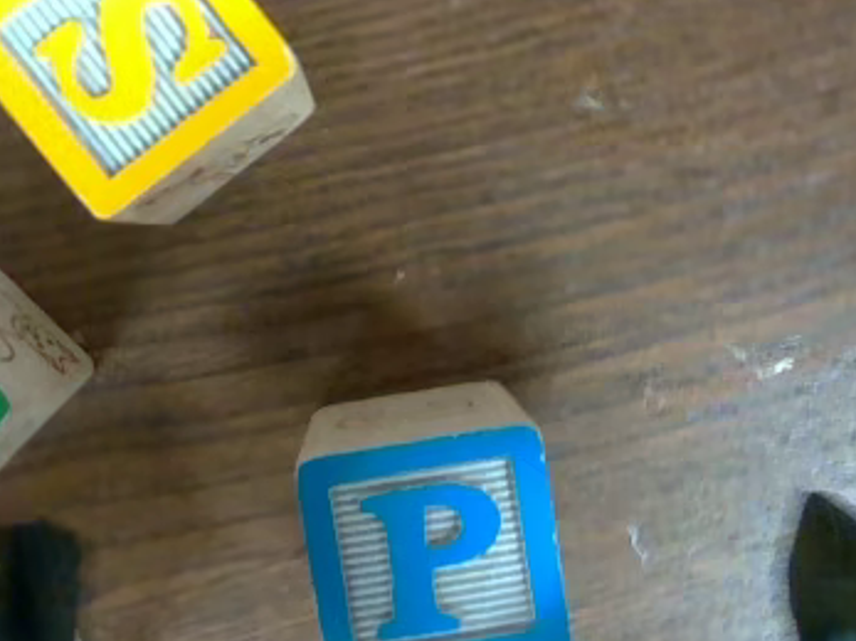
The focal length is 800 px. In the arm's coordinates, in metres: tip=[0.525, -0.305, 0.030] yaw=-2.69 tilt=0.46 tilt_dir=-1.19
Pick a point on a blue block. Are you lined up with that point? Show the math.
Blue block: pixel (432, 509)
Spot straight below the gripper: (400, 552)
Offset right in the picture ≈ 0.004 m
Offset up in the picture ≈ 0.005 m
Picture right, in the arm's axes = (cos(yaw), sin(yaw)) = (cos(-2.69), sin(-2.69)) = (-0.900, -0.436)
Picture up, in the arm's axes = (-sin(yaw), cos(yaw)) = (0.436, -0.900)
Move = offset right * picture right + offset up * picture up = 0.004 * (-0.900, -0.436) + 0.005 * (0.436, -0.900) = (-0.001, -0.006) m
Goal = tip + move = (0.525, -0.305) + (-0.001, -0.006) = (0.524, -0.311) m
Length of the move = sqrt((-0.001)^2 + (-0.006)^2) = 0.006 m
Lined up (within 0.02 m)? 0.006 < 0.02, so yes
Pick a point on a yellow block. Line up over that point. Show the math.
Yellow block: pixel (119, 40)
Spot straight below the gripper: (400, 552)
Offset right in the picture ≈ -0.035 m
Offset up in the picture ≈ 0.061 m
Picture right, in the arm's axes = (cos(yaw), sin(yaw)) = (cos(-2.69), sin(-2.69)) = (-0.900, -0.436)
Picture up, in the arm's axes = (-sin(yaw), cos(yaw)) = (0.436, -0.900)
Move = offset right * picture right + offset up * picture up = -0.035 * (-0.900, -0.436) + 0.061 * (0.436, -0.900) = (0.058, -0.040) m
Goal = tip + move = (0.525, -0.305) + (0.058, -0.040) = (0.583, -0.345) m
Length of the move = sqrt(0.058^2 + (-0.040)^2) = 0.070 m
Lined up before the move (within 0.02 m)? 0.070 >= 0.02, so no
